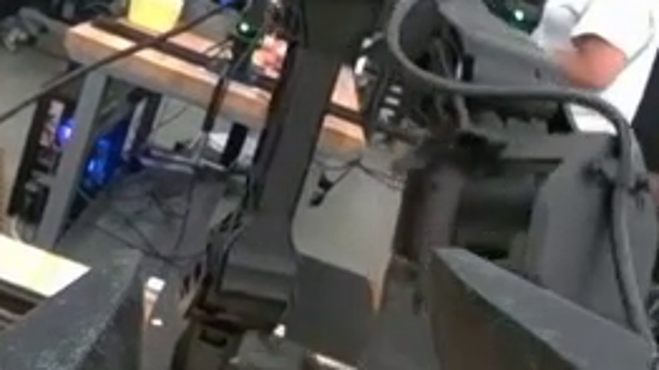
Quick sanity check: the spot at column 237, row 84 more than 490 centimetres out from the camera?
no

